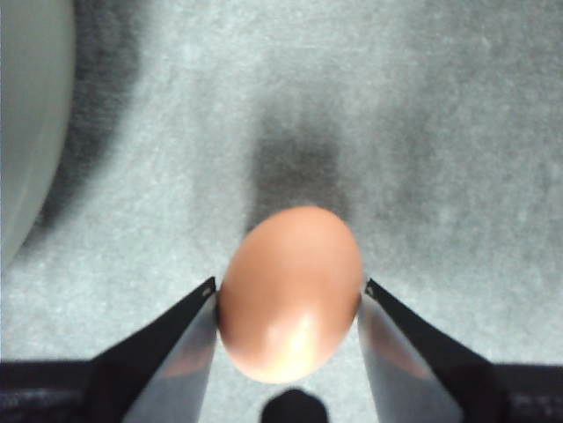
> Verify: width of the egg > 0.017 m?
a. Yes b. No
a.
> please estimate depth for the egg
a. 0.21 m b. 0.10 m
b.
